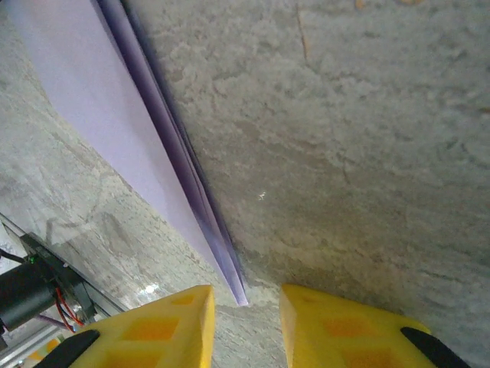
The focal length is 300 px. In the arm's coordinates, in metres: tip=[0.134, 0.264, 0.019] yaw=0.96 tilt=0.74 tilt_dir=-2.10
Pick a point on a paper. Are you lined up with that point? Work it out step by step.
Paper: pixel (86, 57)
Where the gripper would land, going straight down: (262, 285)
Offset right in the picture ~ -0.083 m
Offset up in the picture ~ 0.066 m
Picture right, in the arm's axes = (cos(yaw), sin(yaw)) = (cos(0.96), sin(0.96)) = (0.574, 0.819)
Picture up, in the arm's axes = (-sin(yaw), cos(yaw)) = (-0.819, 0.574)
Move = offset right * picture right + offset up * picture up = -0.083 * (0.574, 0.819) + 0.066 * (-0.819, 0.574) = (-0.102, -0.030) m
Target = tip + move = (0.134, 0.264) + (-0.102, -0.030) = (0.032, 0.234) m
Length of the move = sqrt((-0.102)**2 + (-0.030)**2) = 0.106 m
Lined up (within 0.02 m)? 0.106 >= 0.02, so no
